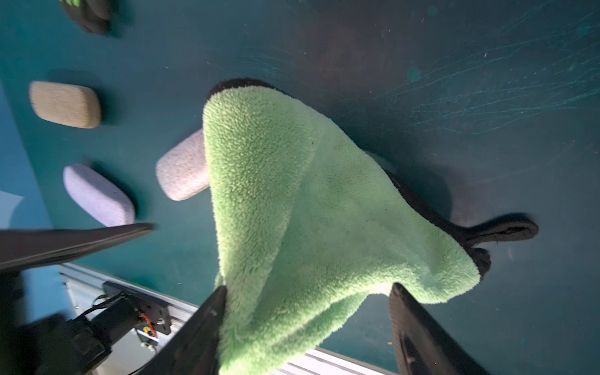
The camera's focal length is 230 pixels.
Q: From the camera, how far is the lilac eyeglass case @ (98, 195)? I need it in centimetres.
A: Around 40.4 cm.
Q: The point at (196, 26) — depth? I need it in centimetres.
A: Looks like 26.7 cm.
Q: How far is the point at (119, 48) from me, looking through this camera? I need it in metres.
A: The depth is 0.325 m.
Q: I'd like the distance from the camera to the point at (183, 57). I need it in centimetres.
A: About 28.5 cm.
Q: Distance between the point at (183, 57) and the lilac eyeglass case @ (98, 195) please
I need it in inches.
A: That's roughly 11.5 in.
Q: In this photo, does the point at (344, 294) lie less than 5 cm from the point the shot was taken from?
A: nope
